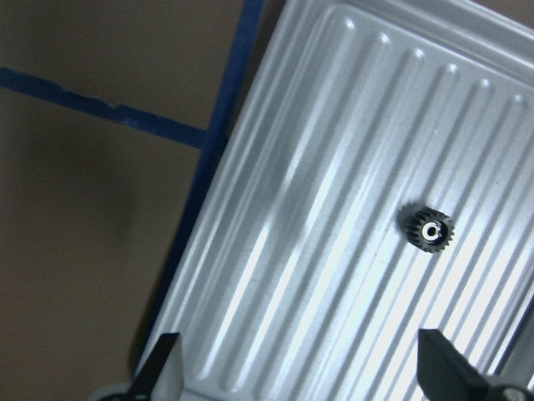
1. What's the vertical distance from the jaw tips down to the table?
2.0 inches
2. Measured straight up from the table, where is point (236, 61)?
0.0 inches
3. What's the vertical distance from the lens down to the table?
8.0 inches
